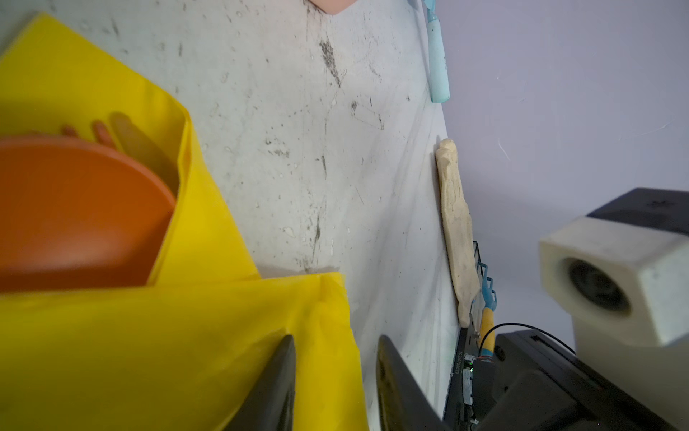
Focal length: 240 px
- Before approaching the spoon bowl at pixel (74, 216), how far must I move horizontally and vertically to be lined up? (Unit: inches)
= left 2.3 and up 2.5
